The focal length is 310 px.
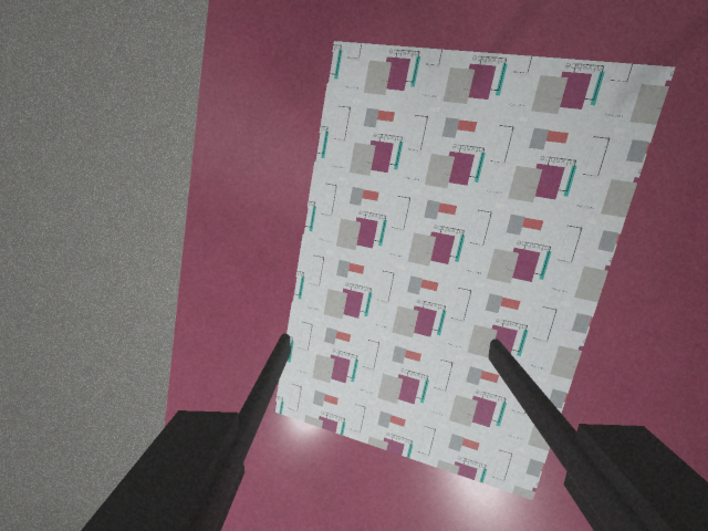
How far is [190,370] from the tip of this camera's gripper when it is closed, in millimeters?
244

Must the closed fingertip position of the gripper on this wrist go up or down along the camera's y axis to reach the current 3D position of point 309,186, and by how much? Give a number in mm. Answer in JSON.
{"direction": "up", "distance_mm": 91}

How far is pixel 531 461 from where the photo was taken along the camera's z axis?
22.2 cm

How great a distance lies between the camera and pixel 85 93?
4.215 ft

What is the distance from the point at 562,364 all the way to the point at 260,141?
0.900 feet

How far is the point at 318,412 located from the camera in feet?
0.84

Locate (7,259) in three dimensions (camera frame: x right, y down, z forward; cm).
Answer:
(-170.0, -3.0, 150.2)

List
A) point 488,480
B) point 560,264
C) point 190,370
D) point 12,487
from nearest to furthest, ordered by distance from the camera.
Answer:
1. point 560,264
2. point 488,480
3. point 190,370
4. point 12,487

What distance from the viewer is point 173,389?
28.9cm

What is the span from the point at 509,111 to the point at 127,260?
1.58 metres

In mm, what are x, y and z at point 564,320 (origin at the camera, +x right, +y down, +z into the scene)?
(142, 37, 207)

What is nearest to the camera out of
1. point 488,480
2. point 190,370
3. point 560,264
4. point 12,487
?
point 560,264

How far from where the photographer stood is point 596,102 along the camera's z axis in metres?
0.19

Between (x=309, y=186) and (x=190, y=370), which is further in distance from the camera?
(x=190, y=370)

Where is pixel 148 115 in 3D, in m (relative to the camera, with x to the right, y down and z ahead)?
(-0.823, -0.601, 1.229)

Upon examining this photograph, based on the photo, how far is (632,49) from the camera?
0.18m

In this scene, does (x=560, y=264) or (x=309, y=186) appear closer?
(x=560, y=264)

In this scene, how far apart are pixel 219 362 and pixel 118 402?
1.63 m

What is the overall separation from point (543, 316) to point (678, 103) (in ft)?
0.48

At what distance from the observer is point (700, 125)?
0.18 m

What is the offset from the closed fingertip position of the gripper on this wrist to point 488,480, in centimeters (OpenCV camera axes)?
(8.9, 13.2, 11.8)

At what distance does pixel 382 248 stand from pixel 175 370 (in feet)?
0.74

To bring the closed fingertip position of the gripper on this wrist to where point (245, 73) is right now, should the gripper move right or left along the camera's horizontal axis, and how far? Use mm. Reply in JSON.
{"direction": "left", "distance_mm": 97}

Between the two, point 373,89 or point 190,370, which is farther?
point 190,370

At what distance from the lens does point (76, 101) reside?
4.264 ft

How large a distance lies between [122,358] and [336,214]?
1.65m

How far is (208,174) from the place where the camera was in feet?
0.83
